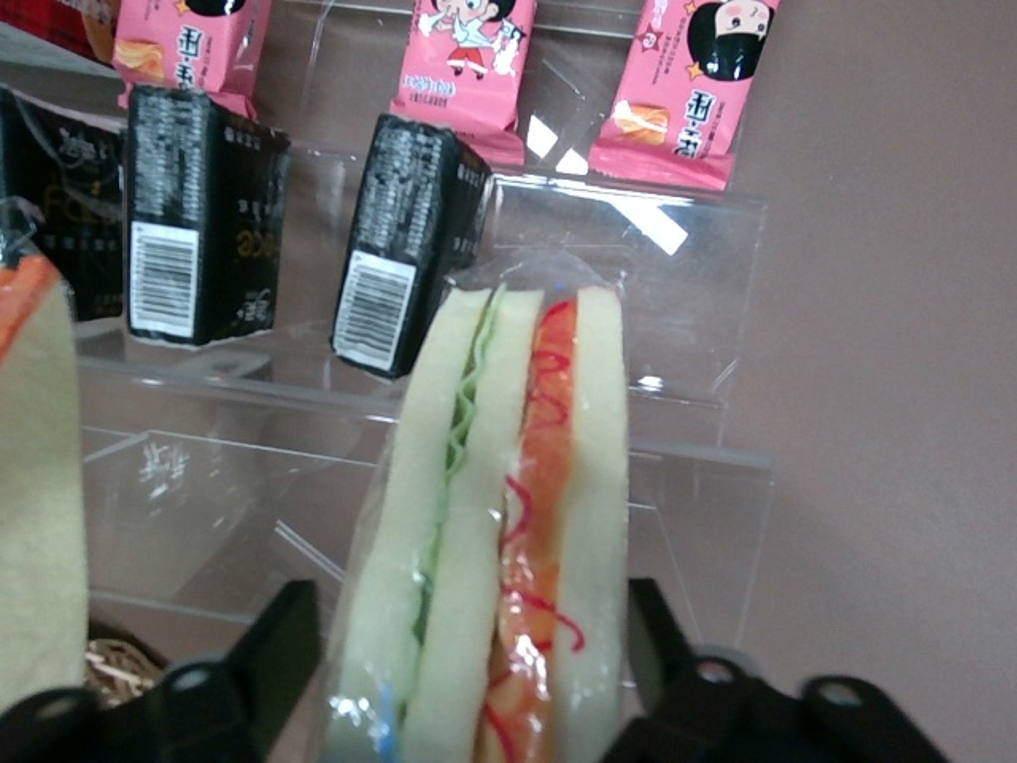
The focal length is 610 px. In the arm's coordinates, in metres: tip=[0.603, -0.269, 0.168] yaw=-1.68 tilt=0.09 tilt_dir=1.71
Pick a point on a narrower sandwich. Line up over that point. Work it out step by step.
Narrower sandwich: pixel (32, 476)
Spot straight below the gripper: (477, 592)
Gap right in the image ≈ -0.122 m
Gap up in the image ≈ 0.028 m
Image right, in the arm's axes = (cos(yaw), sin(yaw)) = (cos(-1.68), sin(-1.68)) = (-0.109, -0.994)
Image up, in the arm's axes = (-sin(yaw), cos(yaw)) = (0.994, -0.109)
Move = gap right * image right + gap up * image up = -0.122 * (-0.109, -0.994) + 0.028 * (0.994, -0.109) = (0.041, 0.118) m
Goal = tip + move = (0.603, -0.269) + (0.041, 0.118) = (0.644, -0.151) m
Length of the move = sqrt(0.041^2 + 0.118^2) = 0.125 m
Lined up already (within 0.02 m)? 0.125 >= 0.02, so no
